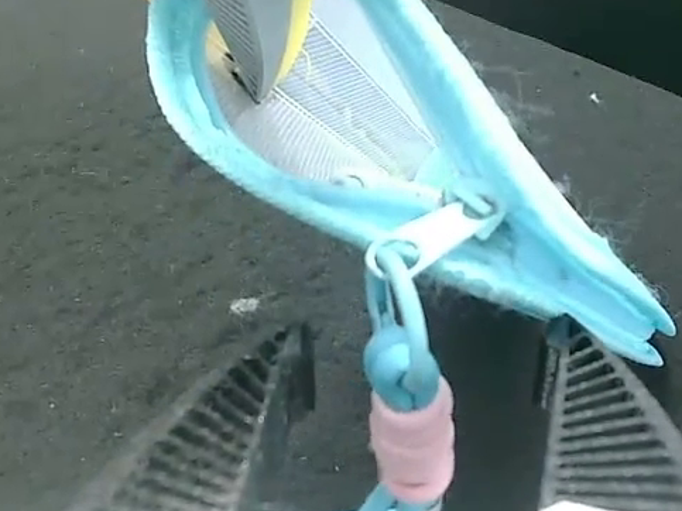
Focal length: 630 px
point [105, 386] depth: 24 cm
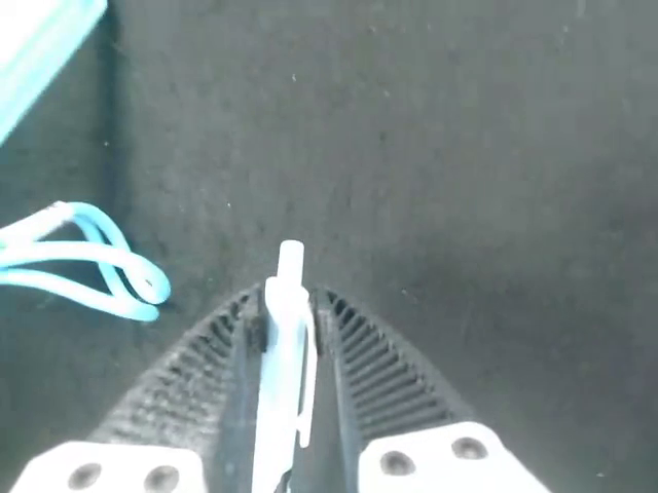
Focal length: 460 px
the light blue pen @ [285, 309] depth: 13 cm
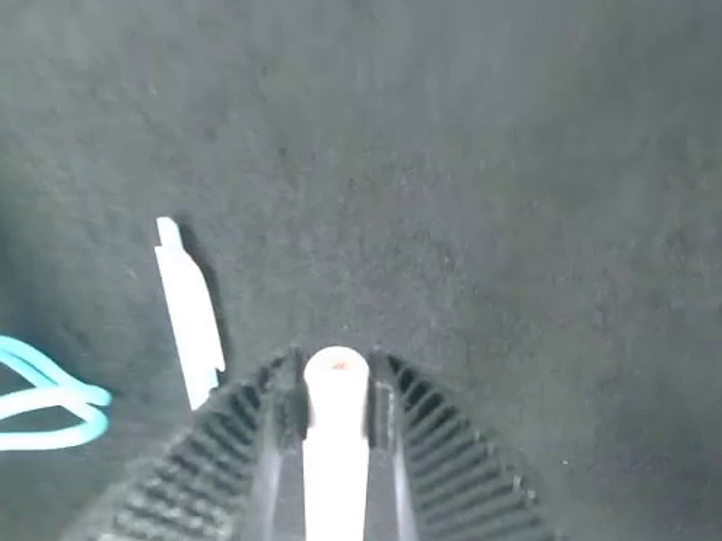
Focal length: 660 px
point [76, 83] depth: 25 cm
